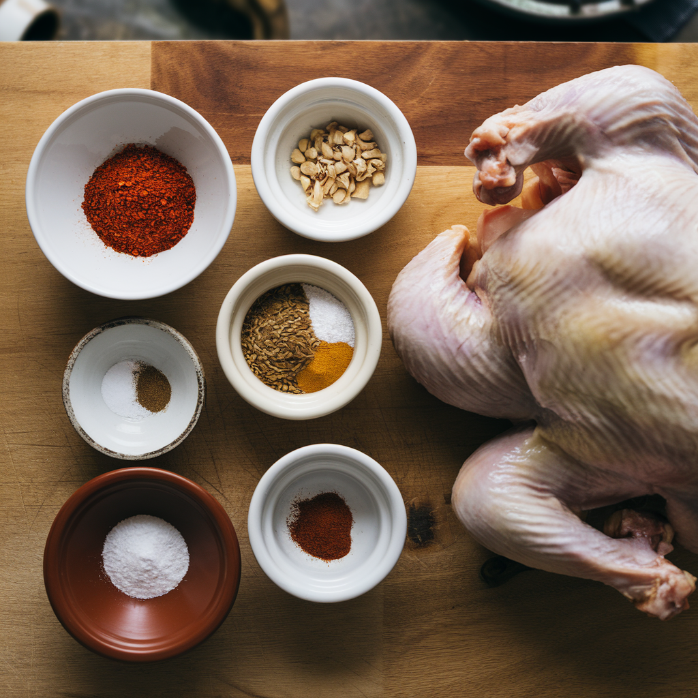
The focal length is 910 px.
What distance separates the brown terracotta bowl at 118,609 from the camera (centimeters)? Approx. 49.3 cm
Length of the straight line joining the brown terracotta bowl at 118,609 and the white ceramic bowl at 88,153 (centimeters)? Approx. 24.8 cm
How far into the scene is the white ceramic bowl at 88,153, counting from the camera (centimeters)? Approx. 49.7 cm
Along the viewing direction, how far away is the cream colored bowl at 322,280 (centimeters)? Approx. 49.6 cm
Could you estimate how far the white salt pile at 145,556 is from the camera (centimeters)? Approx. 49.0 cm
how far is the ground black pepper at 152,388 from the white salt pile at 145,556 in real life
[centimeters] Approx. 9.1 cm
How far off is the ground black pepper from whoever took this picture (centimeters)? Approx. 50.2 cm
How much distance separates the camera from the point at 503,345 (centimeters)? Approx. 46.4 cm
